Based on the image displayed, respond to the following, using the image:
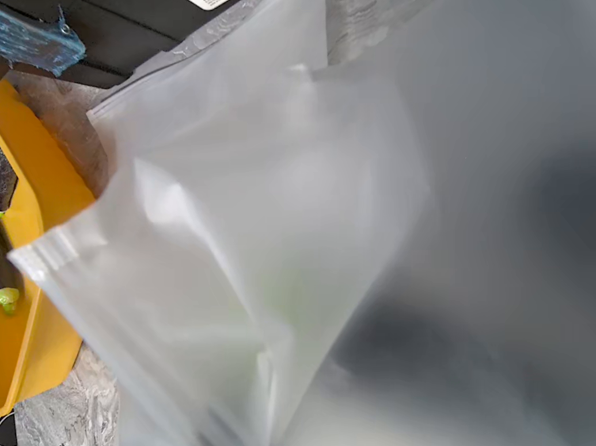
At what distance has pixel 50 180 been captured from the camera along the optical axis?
1.061ft

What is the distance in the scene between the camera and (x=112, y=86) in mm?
338

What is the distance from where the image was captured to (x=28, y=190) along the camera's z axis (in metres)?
0.294

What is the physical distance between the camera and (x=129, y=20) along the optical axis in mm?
252

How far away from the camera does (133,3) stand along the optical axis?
23.6cm

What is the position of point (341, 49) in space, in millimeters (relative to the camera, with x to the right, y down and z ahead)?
(23, -88, 222)

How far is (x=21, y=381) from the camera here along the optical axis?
12.90 inches

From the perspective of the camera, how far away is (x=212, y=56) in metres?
0.272

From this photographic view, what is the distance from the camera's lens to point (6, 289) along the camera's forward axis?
44.5 cm

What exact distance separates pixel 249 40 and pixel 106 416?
0.352 meters

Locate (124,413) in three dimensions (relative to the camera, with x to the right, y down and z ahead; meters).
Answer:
(-0.163, 0.167, 0.337)

